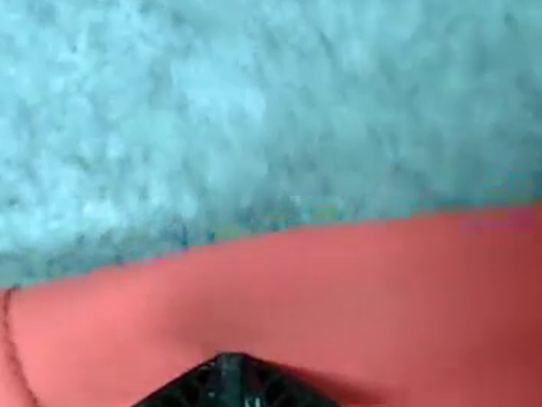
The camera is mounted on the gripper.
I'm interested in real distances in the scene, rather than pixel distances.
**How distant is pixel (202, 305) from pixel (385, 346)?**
roughly 38 millimetres

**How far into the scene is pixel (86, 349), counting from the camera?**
roughly 146 millimetres

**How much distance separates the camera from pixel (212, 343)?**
roughly 145 millimetres

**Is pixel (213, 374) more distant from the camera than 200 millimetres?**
no

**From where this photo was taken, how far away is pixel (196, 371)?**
roughly 127 millimetres

